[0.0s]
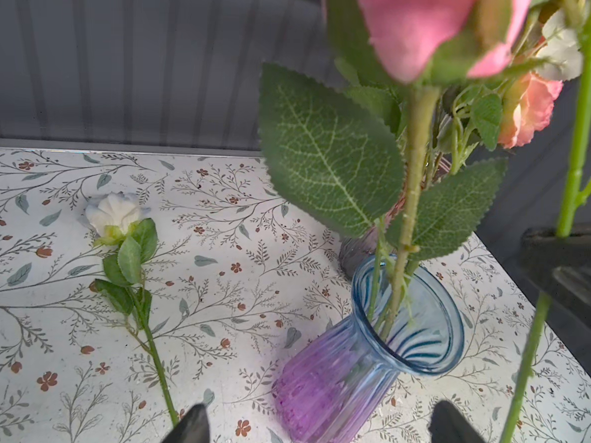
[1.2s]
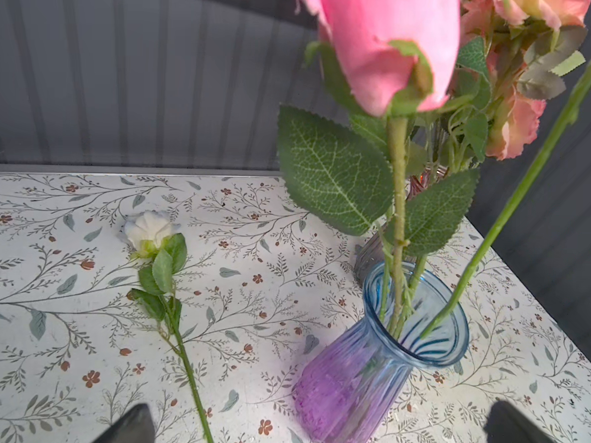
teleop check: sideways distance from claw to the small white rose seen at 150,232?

22.7 cm to the left

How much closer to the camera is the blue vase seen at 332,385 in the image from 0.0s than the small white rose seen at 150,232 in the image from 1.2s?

15.2 cm

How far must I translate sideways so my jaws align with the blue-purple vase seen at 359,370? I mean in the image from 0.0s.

3.6 cm to the right

